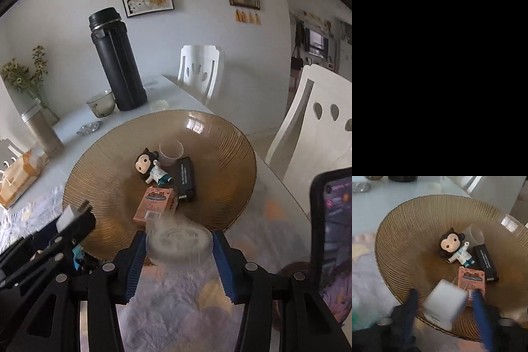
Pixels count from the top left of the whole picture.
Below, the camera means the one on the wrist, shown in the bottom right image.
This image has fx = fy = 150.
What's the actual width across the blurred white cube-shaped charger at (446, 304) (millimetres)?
Roughly 24mm
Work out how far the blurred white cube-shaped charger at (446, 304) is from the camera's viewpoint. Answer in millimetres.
Roughly 97mm
